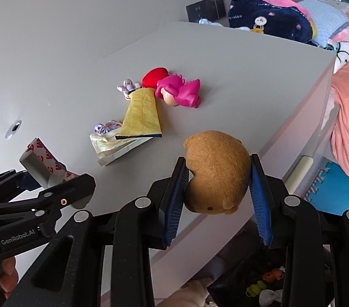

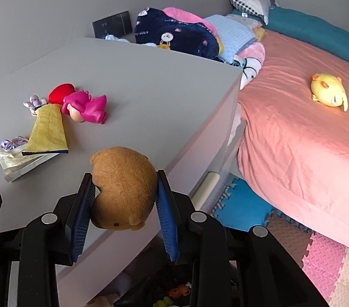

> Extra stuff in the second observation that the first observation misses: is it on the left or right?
Right.
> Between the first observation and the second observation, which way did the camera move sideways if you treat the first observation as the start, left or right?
Right.
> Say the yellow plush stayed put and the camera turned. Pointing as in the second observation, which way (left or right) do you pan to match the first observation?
Left.
